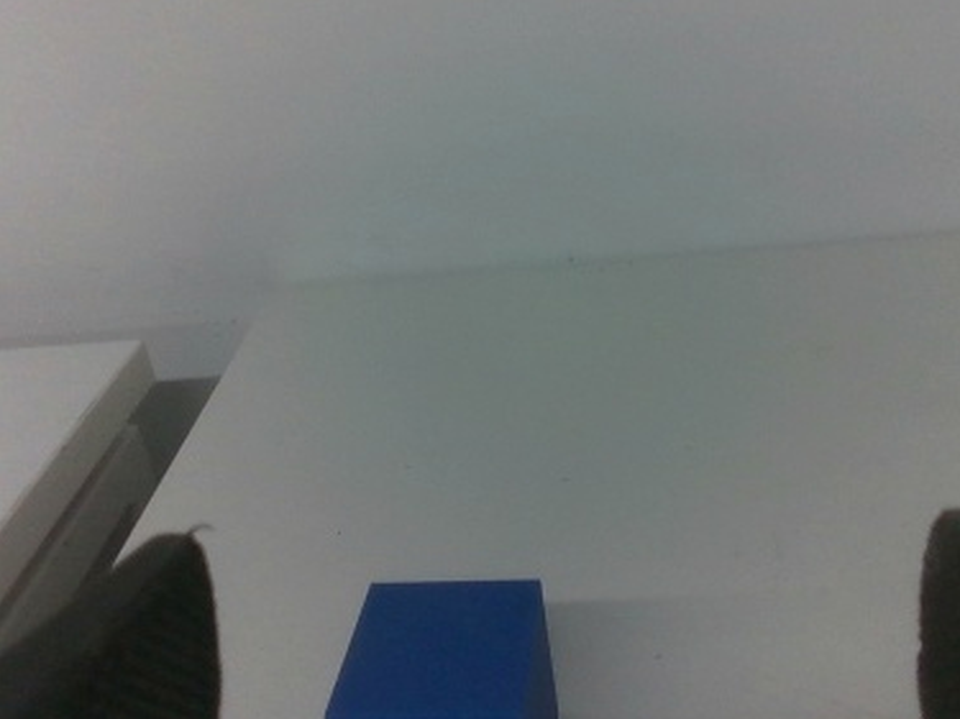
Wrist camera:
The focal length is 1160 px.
Question: How much left-right adjustment before the fingers are lined up with the blue cube?
Answer: 2.6 centimeters to the left.

Question: What up/down adjustment of the end effector, in its own frame, centers it on the blue cube?
Answer: 12.5 centimeters down.

Question: How far is the blue cube beyond where the jaws currently end, along the gripper axis?
Answer: 14.0 centimeters.

